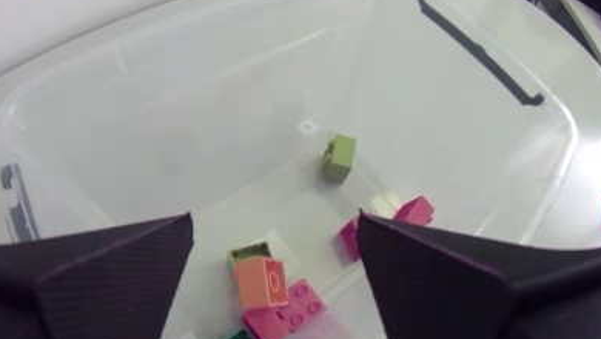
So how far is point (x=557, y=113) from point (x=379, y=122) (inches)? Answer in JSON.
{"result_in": 6.5}
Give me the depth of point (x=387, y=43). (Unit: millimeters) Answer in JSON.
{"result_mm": 260}
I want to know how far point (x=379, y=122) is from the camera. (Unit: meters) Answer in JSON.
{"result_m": 0.319}
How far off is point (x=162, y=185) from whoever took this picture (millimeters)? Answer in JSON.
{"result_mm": 228}
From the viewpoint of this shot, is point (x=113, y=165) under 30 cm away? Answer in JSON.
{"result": true}
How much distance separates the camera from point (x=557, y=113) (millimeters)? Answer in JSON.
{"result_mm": 184}
